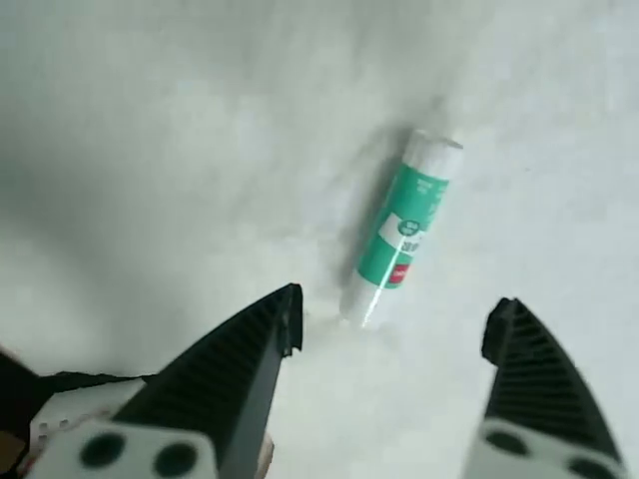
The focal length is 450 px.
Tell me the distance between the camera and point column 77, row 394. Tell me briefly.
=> About 20.6 cm.
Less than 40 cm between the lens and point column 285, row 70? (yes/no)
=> yes
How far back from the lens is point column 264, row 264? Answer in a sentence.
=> It's roughly 19.5 cm from the lens.
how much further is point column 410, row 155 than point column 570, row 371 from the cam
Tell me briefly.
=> by 7.2 cm
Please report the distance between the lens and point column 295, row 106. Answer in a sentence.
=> It's 16.9 cm away.
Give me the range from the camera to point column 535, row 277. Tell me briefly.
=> Depth: 19.3 cm.
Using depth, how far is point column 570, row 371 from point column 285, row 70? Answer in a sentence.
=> That's roughly 13.2 cm.
